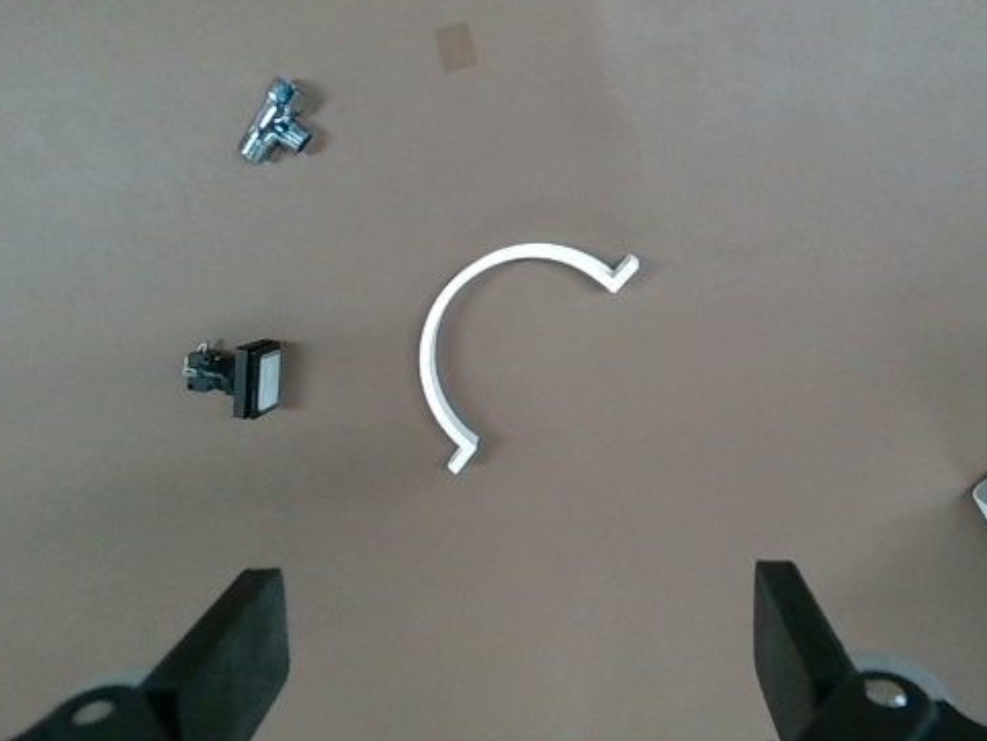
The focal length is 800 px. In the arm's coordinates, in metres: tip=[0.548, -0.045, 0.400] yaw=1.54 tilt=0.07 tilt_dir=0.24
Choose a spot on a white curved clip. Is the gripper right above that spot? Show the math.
White curved clip: pixel (551, 252)
Spot straight below the gripper: (549, 282)
Offset right in the picture ≈ 0.002 m
Offset up in the picture ≈ 0.022 m
Picture right, in the arm's axes = (cos(yaw), sin(yaw)) = (cos(1.54), sin(1.54)) = (0.031, 1.000)
Picture up, in the arm's axes = (-sin(yaw), cos(yaw)) = (-1.000, 0.031)
Move = offset right * picture right + offset up * picture up = 0.002 * (0.031, 1.000) + 0.022 * (-1.000, 0.031) = (-0.022, 0.003) m
Goal = tip + move = (0.548, -0.045) + (-0.022, 0.003) = (0.526, -0.042) m
Length of the move = sqrt((-0.022)^2 + 0.003^2) = 0.022 m
Lined up (within 0.02 m)? 0.022 >= 0.02, so no
